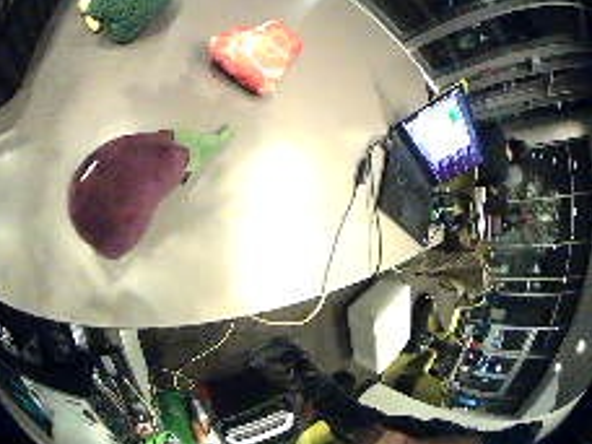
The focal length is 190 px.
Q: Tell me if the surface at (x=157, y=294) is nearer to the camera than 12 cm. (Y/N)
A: N
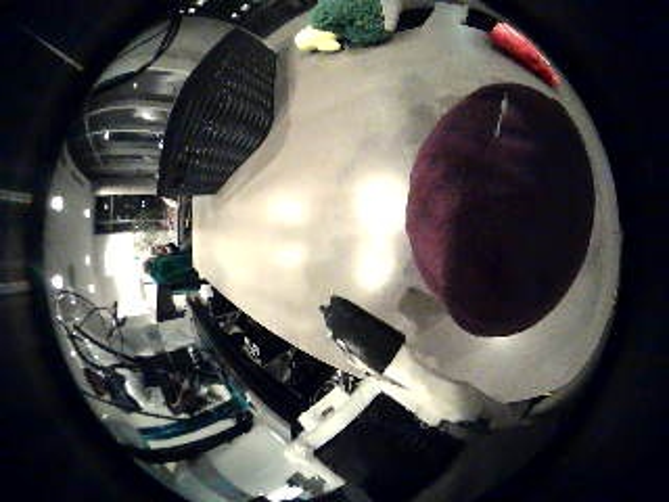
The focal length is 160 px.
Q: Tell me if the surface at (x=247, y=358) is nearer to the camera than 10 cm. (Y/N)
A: N
